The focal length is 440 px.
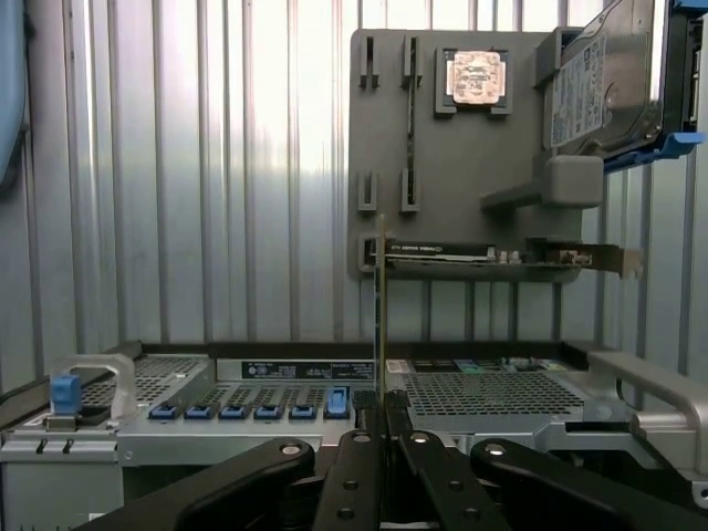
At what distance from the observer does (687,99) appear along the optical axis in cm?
23.3

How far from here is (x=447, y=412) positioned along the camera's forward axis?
261mm

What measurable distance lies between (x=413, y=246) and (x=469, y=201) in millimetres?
98

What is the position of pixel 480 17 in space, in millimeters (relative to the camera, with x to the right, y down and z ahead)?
(113, -225, 382)

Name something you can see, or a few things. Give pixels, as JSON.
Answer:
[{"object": "ram", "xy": [382, 310]}]

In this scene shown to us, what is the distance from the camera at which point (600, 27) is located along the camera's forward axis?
0.288m

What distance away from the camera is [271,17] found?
1.255 ft

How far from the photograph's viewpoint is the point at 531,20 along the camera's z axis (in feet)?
1.249

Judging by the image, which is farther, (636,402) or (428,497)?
(636,402)

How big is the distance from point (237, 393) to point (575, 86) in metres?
0.350

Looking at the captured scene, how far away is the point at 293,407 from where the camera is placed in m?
0.262

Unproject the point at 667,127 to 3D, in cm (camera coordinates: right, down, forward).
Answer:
(17.2, -7.8, 23.5)

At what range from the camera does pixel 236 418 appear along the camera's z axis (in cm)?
25.0

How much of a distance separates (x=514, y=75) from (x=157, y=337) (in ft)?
1.293

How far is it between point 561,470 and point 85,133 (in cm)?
44.4

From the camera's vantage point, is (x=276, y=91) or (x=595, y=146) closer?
(x=595, y=146)

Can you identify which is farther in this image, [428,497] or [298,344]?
[298,344]

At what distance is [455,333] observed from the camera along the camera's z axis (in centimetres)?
39.6
